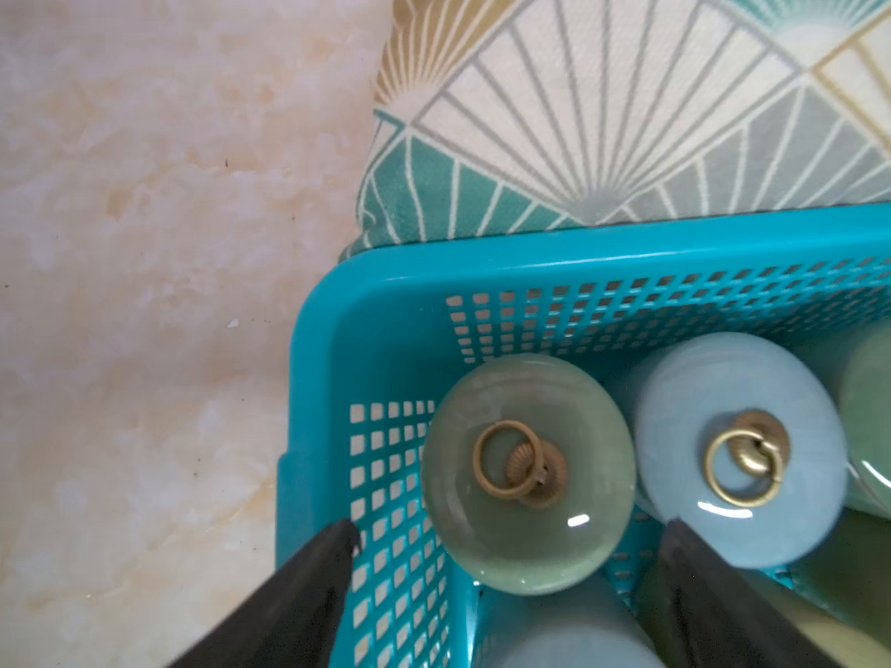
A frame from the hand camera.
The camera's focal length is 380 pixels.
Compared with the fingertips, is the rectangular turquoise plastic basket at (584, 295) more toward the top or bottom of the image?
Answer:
top
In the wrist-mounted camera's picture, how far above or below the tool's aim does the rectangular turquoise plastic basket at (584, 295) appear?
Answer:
1.2 inches up
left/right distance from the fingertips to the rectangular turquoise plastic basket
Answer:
1.3 inches right
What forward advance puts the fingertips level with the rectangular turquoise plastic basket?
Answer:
3.2 inches
